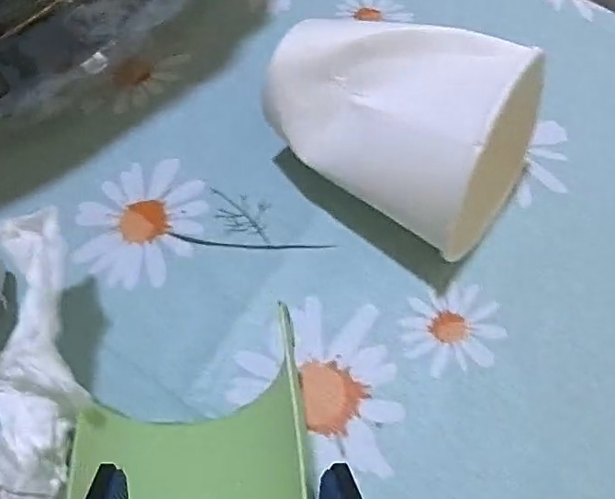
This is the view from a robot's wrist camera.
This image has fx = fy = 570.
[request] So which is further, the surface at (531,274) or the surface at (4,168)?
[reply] the surface at (4,168)
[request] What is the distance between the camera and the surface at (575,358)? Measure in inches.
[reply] 7.5 inches
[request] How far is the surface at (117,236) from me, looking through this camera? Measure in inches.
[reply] 9.1 inches
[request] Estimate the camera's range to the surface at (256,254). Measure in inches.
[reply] 8.7 inches
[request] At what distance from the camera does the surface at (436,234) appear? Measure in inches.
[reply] 7.3 inches
